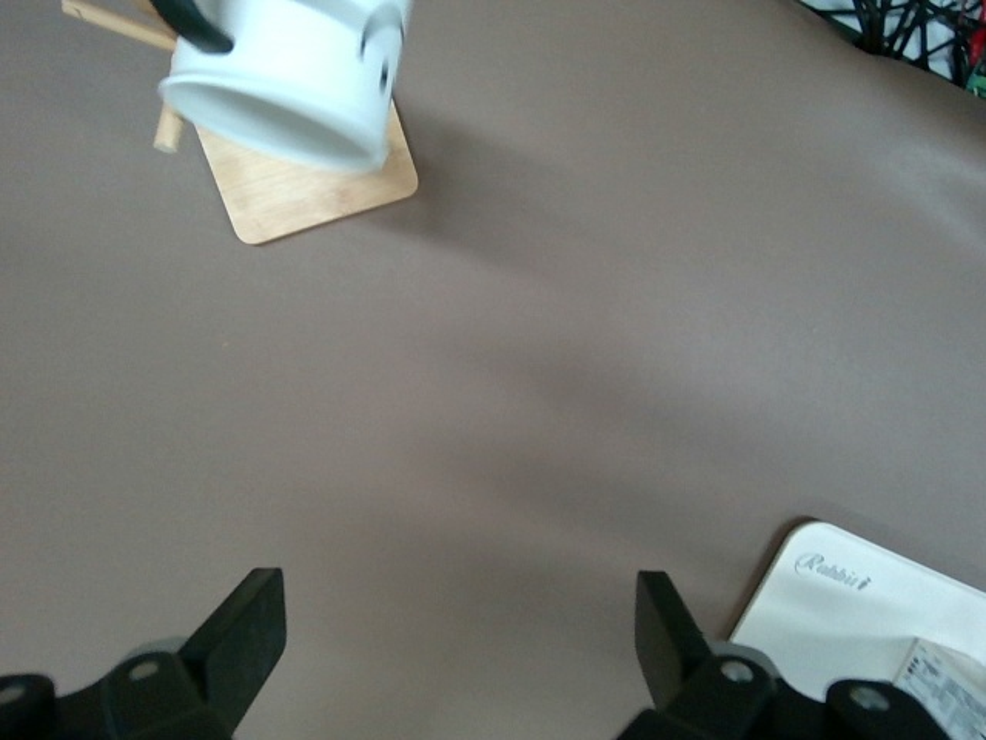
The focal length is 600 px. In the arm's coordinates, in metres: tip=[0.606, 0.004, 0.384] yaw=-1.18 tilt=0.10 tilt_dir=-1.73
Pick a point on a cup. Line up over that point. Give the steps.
Cup: at (288, 77)
Spot straight below the gripper: (449, 385)
Error right in the picture ≈ -0.058 m
Error up in the picture ≈ 0.168 m
Picture right, in the arm's axes = (cos(yaw), sin(yaw)) = (cos(-1.18), sin(-1.18)) = (0.381, -0.925)
Picture up, in the arm's axes = (-sin(yaw), cos(yaw)) = (0.925, 0.381)
Move = error right * picture right + error up * picture up = -0.058 * (0.381, -0.925) + 0.168 * (0.925, 0.381) = (0.133, 0.118) m
New position = tip + move = (0.606, 0.004) + (0.133, 0.118) = (0.739, 0.122) m
Distance to move = sqrt(0.133^2 + 0.118^2) = 0.178 m
Lined up before the move (within 0.02 m)? 0.178 >= 0.02, so no
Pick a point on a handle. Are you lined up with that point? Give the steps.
Handle: at (193, 23)
Spot straight below the gripper: (449, 385)
Error right in the picture ≈ -0.088 m
Error up in the picture ≈ 0.182 m
Picture right, in the arm's axes = (cos(yaw), sin(yaw)) = (cos(-1.18), sin(-1.18)) = (0.381, -0.925)
Picture up, in the arm's axes = (-sin(yaw), cos(yaw)) = (0.925, 0.381)
Move = error right * picture right + error up * picture up = -0.088 * (0.381, -0.925) + 0.182 * (0.925, 0.381) = (0.135, 0.151) m
New position = tip + move = (0.606, 0.004) + (0.135, 0.151) = (0.741, 0.155) m
Distance to move = sqrt(0.135^2 + 0.151^2) = 0.203 m
Lined up (within 0.02 m)? 0.203 >= 0.02, so no
